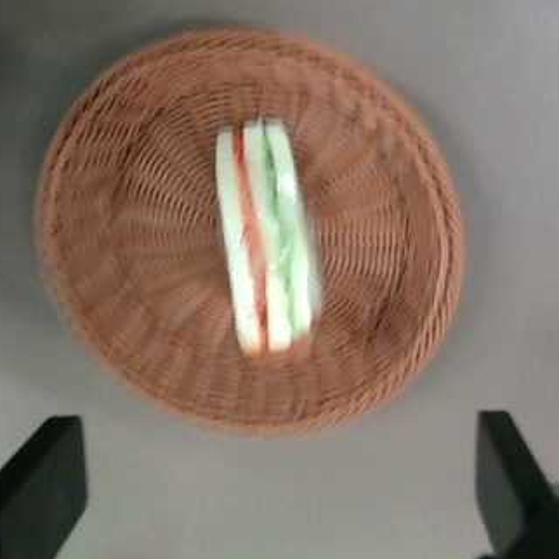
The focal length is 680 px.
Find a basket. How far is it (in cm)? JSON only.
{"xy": [125, 207], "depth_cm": 50.2}
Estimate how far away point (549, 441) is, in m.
0.546
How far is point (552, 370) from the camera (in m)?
0.527
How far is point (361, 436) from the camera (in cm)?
55.6
